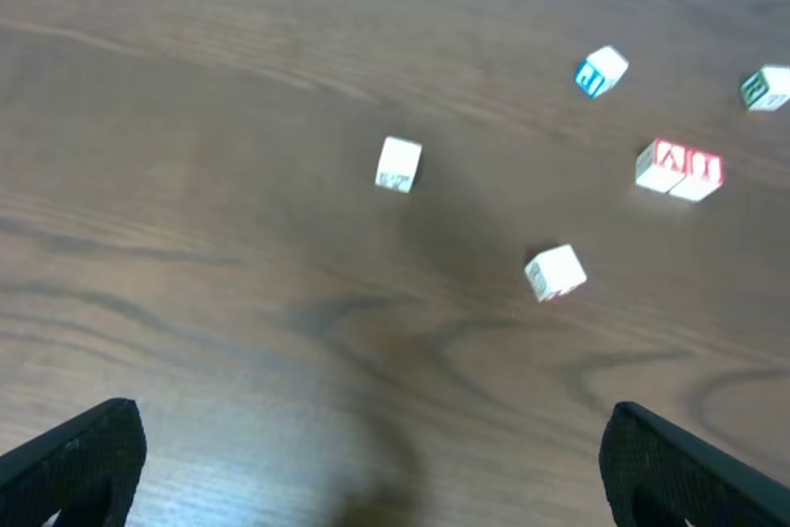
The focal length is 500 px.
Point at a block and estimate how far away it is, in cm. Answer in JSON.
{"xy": [603, 65], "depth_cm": 47.0}
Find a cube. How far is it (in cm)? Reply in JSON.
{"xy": [555, 272], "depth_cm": 38.4}
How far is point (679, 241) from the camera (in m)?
0.438
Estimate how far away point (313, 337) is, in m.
0.377
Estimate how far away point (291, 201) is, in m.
0.419
